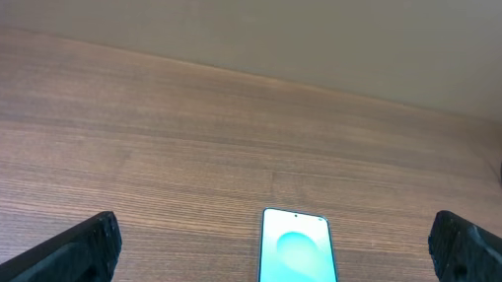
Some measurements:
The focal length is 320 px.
**fingertips—the phone distance? Answer in cm. Tell me briefly.**
Approximately 20.8 centimetres.

